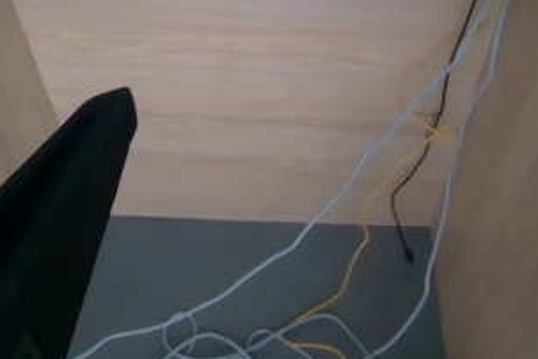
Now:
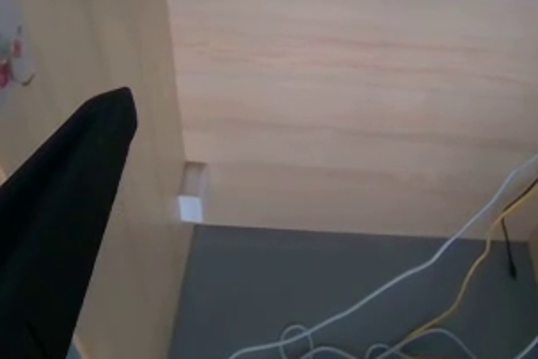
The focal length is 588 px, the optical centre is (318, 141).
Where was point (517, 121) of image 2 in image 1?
[385, 103]
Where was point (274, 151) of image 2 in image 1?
[152, 138]
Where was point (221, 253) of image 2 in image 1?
[116, 240]
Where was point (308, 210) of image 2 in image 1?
[201, 197]
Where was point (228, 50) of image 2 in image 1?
[79, 37]
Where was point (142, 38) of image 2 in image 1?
out of view
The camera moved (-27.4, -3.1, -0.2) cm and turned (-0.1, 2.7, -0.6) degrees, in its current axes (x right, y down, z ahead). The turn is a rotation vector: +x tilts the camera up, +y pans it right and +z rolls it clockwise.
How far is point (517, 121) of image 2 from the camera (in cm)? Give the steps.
Match in image 1: (385, 103)
Lens distortion: small
With the camera's turn undone = (385, 103) rotated by (0.1, -2.7, 0.6) degrees = (357, 103)
Shift in x = 357 - 517 = -160 px
Pixels from centre = 357 - 318 = 39 px
Depth = (focal length · move right - pixels from centre · move ahead) / shift = (588 · (-27.4) - 39 · (-0.2)) / (-160) = (-16111.2 - (-7.8)) / (-160) = -16103.4 / (-160) = 100.6 cm
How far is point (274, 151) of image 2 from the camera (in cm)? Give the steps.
Match in image 1: (152, 138)
Lens distortion: small
With the camera's turn undone = (152, 138) rotated by (0.1, -2.7, 0.6) degrees = (122, 135)
Shift in x = 122 - 274 = -152 px
Pixels from centre = 122 - 318 = -196 px
Depth = (focal length · move right - pixels from centre · move ahead) / shift = (588 · (-27.4) - (-196) · (-0.2)) / (-152) = (-16111.2 - 39.2) / (-152) = -16150.4 / (-152) = 106.3 cm
